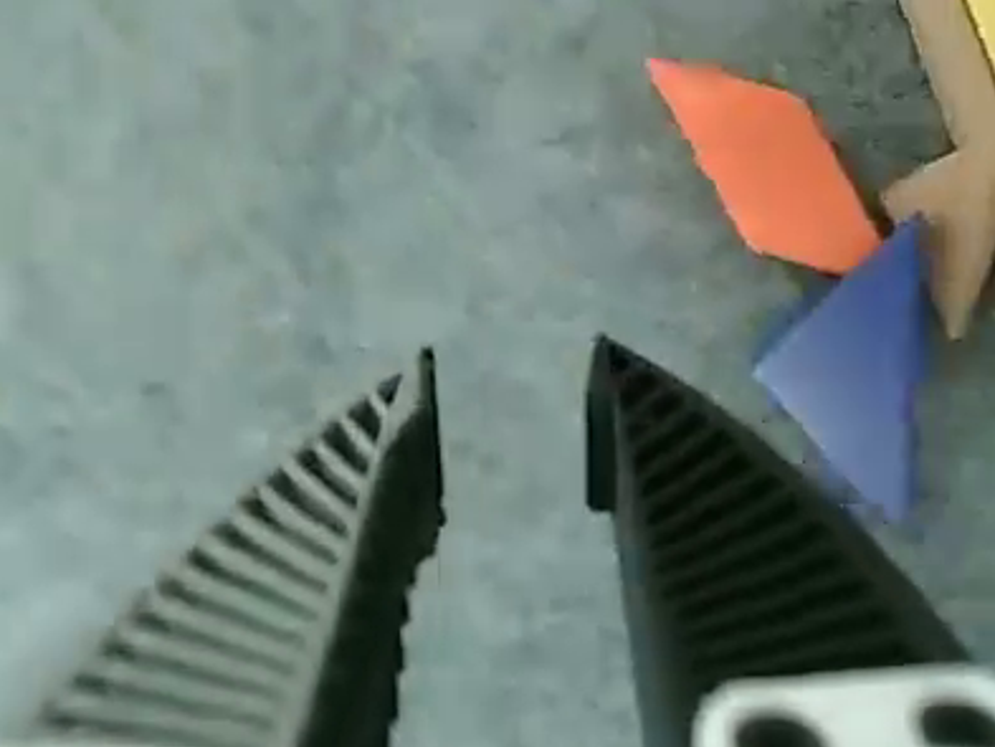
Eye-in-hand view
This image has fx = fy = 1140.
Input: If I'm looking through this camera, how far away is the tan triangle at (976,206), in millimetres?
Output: around 228 mm
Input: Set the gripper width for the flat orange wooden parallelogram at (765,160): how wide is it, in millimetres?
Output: around 25 mm
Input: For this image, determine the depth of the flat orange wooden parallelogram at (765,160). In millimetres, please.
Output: around 243 mm
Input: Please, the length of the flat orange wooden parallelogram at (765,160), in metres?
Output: around 0.05 m
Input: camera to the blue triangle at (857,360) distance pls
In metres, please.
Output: around 0.23 m
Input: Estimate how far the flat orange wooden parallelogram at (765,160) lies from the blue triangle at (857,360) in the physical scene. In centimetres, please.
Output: around 5 cm
